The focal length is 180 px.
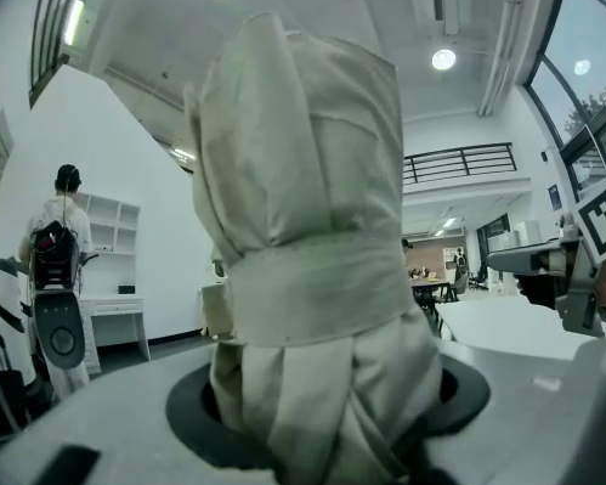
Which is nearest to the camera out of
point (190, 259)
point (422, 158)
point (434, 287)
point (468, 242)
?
point (434, 287)

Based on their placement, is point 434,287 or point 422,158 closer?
point 434,287

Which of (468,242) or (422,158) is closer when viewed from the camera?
(422,158)

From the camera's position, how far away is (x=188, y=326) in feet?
8.273

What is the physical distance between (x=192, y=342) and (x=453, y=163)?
6025 mm

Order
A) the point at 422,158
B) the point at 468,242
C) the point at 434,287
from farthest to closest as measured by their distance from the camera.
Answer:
the point at 468,242 → the point at 422,158 → the point at 434,287

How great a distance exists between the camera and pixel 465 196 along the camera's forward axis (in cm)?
293.5

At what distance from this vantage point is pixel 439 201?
10.628ft

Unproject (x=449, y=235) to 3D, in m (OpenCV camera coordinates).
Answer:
(4.995, -0.278, 5.135)

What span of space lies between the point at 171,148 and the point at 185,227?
167.48 inches

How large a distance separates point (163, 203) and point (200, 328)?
2.026 metres

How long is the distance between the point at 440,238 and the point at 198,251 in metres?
6.850

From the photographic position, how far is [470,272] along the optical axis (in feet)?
15.912

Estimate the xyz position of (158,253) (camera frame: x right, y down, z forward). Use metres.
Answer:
(-2.053, 0.143, 2.295)

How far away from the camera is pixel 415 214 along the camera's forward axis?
4.180 m

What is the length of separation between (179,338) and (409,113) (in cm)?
657.7

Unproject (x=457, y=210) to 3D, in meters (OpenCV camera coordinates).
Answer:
(3.866, -0.835, 3.684)

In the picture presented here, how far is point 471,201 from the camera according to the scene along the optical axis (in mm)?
3065

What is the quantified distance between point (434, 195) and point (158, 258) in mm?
5073

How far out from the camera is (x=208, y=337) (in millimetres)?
2533

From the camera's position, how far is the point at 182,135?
4.865 m

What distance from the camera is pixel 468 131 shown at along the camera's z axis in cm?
298.5
